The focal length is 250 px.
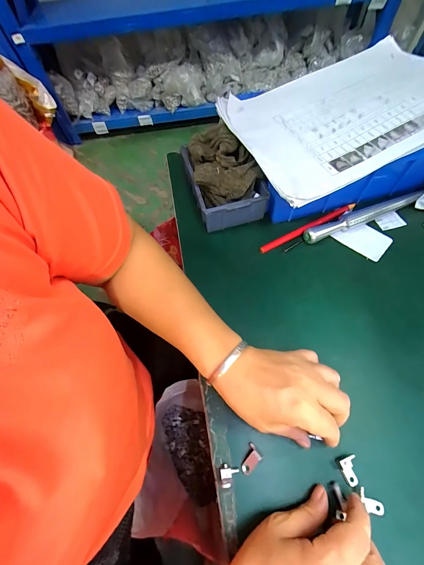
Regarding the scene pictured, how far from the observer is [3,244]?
0.443ft

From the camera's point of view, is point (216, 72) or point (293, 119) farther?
point (216, 72)

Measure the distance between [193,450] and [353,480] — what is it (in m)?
0.554

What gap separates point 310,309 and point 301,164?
0.179 metres

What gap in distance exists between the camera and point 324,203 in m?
0.373

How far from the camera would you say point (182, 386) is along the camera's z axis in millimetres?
495

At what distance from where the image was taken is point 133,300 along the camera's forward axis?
0.250 metres

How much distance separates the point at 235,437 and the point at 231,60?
2.116 m

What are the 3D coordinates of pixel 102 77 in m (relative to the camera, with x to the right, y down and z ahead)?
(-0.930, -1.746, 2.164)

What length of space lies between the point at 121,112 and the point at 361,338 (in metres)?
2.408

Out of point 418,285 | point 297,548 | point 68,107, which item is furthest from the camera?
point 68,107

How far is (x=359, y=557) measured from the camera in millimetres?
182

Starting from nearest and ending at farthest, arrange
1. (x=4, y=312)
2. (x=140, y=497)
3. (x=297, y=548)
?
1. (x=4, y=312)
2. (x=297, y=548)
3. (x=140, y=497)

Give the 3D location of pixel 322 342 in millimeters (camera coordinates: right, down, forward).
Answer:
(135, 73, 310)

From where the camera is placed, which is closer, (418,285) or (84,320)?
(84,320)

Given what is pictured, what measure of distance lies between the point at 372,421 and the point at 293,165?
297 mm

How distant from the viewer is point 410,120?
31.1 centimetres

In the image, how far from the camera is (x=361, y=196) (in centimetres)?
38.3

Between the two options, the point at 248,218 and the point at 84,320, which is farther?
the point at 248,218

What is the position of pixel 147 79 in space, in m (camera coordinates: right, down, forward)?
(-0.526, -1.651, 2.065)

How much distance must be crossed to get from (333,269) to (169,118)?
2090mm

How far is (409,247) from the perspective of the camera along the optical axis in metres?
0.358

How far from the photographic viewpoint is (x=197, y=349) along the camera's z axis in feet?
0.816
